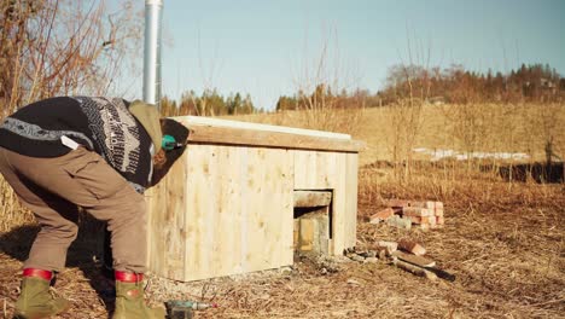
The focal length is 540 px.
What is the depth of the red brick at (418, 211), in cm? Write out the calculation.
Edge pixels: (402, 211), (433, 211)
True size: about 38.1 cm
Apparent size = 433 - 402 = 31 px
Distance = focal length * true size / apparent size = 540 * 38.1 / 31 = 663.7 cm
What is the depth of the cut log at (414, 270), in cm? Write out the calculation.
Edge pixels: (391, 261), (438, 277)
True size: about 41.7 cm
Apparent size = sqrt((438 - 391)^2 + (277 - 261)^2) = 50 px
Distance = focal length * true size / apparent size = 540 * 41.7 / 50 = 450.4 cm
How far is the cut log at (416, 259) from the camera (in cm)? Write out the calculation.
Edge pixels: (393, 253), (435, 265)
True size: about 39.6 cm
Apparent size = sqrt((435 - 393)^2 + (265 - 253)^2) = 44 px
Distance = focal length * true size / apparent size = 540 * 39.6 / 44 = 486.0 cm
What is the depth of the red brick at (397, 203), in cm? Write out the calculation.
Edge pixels: (387, 202), (409, 202)
True size: about 29.6 cm
Apparent size = 409 - 387 = 22 px
Distance = focal length * true size / apparent size = 540 * 29.6 / 22 = 726.5 cm
